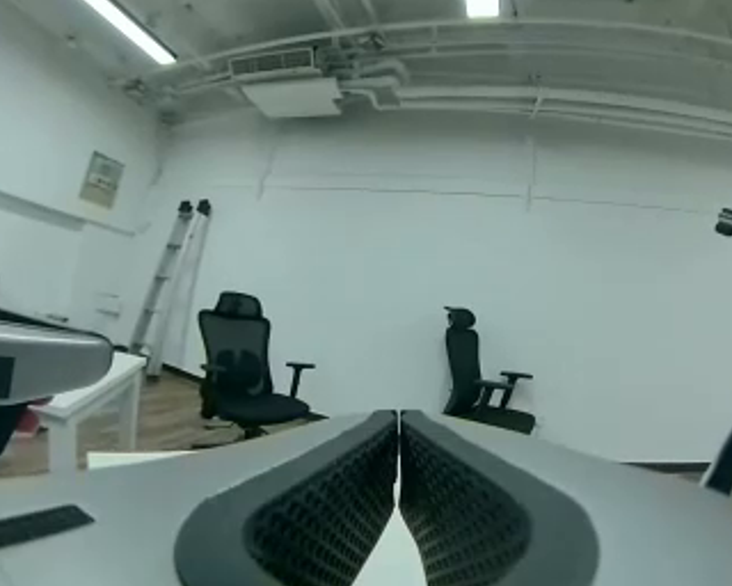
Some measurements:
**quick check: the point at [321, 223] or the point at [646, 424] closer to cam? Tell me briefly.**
That would be the point at [646, 424].

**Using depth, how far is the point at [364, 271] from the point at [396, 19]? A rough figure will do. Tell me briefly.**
2.2 m or so.

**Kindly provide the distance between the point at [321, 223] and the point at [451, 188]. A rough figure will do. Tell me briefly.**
~1.2 m

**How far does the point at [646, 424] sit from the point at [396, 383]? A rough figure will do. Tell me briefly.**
About 2.0 m apart.

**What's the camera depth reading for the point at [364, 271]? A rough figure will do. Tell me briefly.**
The point at [364, 271] sits about 2.9 m away.

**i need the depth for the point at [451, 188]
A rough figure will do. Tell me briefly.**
About 2.7 m from the camera.

